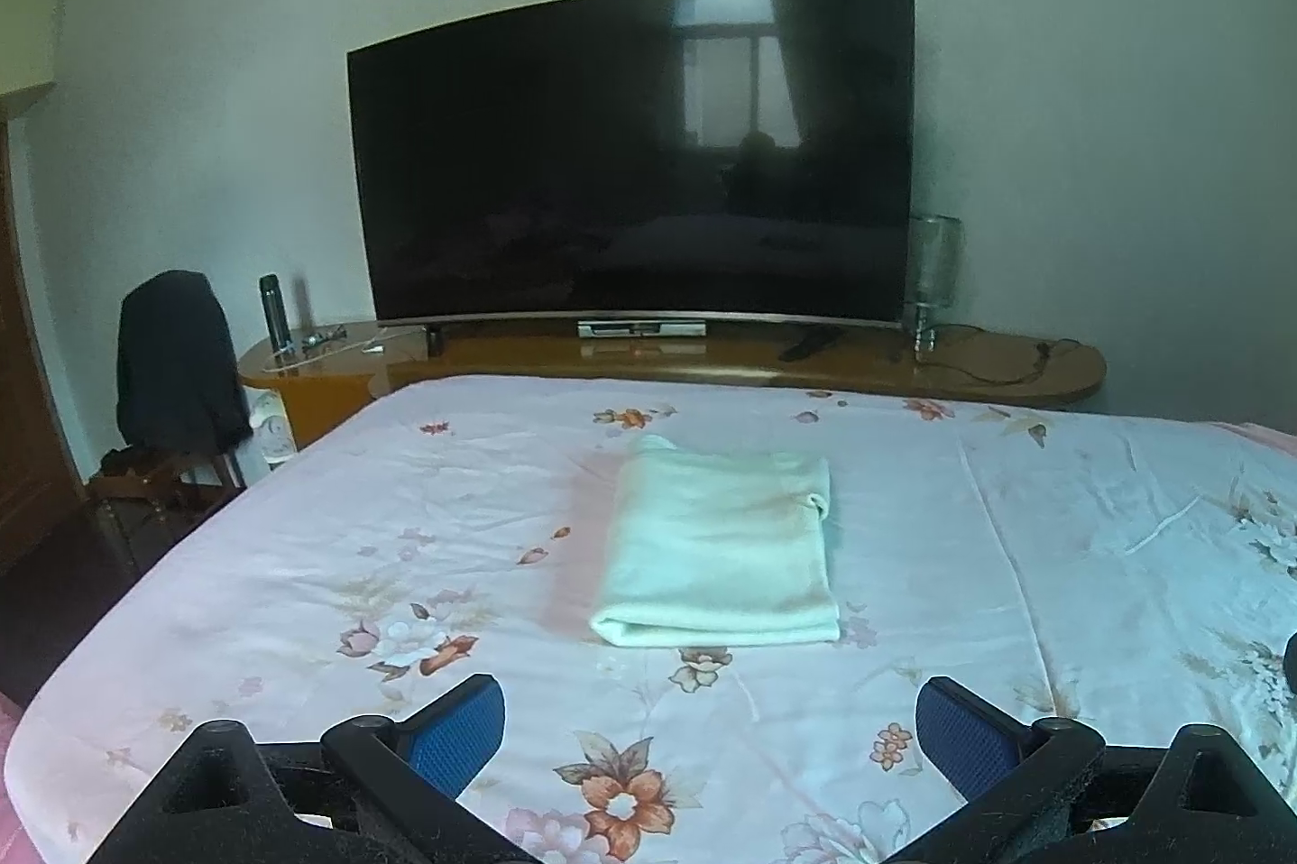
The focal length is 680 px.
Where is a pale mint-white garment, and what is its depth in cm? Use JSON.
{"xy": [722, 554], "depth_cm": 58.6}
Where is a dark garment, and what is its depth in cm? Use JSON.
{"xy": [176, 375], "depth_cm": 163.0}
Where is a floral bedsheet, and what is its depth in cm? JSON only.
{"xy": [1028, 531], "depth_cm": 62.1}
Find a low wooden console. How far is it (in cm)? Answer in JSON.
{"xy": [982, 357], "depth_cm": 131.5}
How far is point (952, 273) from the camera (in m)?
1.350
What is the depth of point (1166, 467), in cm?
74.8
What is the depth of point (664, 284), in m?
1.308
